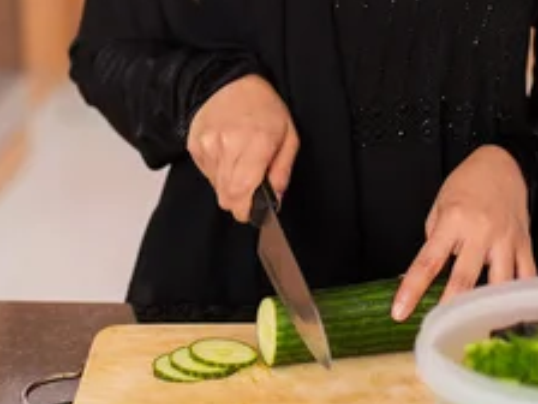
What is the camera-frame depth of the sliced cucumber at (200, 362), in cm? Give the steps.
Opposite edges: (172, 352), (226, 376)
True size across the line of sight ≈ 4.1 cm
Size in pixels = √((226 − 172)² + (376 − 352)²) = 59 px
Focal length ≈ 1970 px
Distance = focal length × true size ÷ size in pixels = 1970 × 4.1 ÷ 59 = 136.9 cm
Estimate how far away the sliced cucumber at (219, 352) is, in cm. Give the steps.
Opposite edges: (189, 349), (258, 358)
True size across the line of sight ≈ 4.9 cm
Size in pixels = √((258 − 189)² + (358 − 349)²) = 70 px
Distance = focal length × true size ÷ size in pixels = 1970 × 4.9 ÷ 70 = 137.9 cm
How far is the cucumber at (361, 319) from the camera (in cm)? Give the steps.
Opposite edges: (255, 322), (439, 300)
True size across the line of sight ≈ 13.0 cm
Size in pixels = √((439 − 255)² + (322 − 300)²) = 185 px
Distance = focal length × true size ÷ size in pixels = 1970 × 13.0 ÷ 185 = 138.4 cm
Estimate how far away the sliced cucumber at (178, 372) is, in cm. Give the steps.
Opposite edges: (154, 376), (197, 376)
True size across the line of sight ≈ 3.0 cm
Size in pixels = 197 − 154 = 43 px
Distance = focal length × true size ÷ size in pixels = 1970 × 3.0 ÷ 43 = 137.4 cm
